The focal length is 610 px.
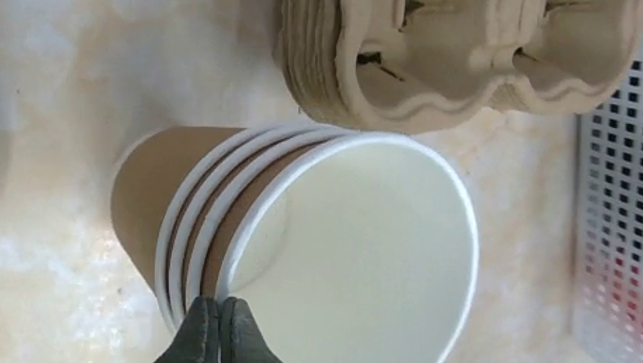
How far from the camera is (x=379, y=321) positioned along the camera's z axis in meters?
0.204

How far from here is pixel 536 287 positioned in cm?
52.2

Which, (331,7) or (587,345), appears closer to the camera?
(331,7)

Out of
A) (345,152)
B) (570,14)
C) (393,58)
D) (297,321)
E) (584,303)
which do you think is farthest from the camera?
(584,303)

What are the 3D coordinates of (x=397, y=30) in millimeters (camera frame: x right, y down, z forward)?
(35, -73, 315)

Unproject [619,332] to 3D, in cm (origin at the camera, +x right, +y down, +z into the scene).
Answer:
(23.1, 12.0, 51.0)

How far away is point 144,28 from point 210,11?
3.5cm

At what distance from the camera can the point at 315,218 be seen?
0.230 m

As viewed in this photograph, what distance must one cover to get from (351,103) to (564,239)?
34.1 centimetres

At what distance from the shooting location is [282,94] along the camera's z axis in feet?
1.064

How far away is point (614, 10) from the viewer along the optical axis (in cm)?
36.4

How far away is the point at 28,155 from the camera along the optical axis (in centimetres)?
24.8

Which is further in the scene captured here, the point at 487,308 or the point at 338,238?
the point at 487,308

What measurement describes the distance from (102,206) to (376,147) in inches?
6.05

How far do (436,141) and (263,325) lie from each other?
225 millimetres

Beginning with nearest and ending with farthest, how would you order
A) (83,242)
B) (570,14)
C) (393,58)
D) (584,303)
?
(83,242)
(393,58)
(570,14)
(584,303)

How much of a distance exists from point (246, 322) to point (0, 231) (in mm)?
178

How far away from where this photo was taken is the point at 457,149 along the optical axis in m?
0.422

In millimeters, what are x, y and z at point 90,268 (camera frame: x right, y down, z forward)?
(-110, 41, 276)

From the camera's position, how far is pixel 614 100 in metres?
0.454

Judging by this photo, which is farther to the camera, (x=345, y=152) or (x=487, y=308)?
(x=487, y=308)

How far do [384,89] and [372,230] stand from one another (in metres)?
0.089

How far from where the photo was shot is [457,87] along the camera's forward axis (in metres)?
0.305
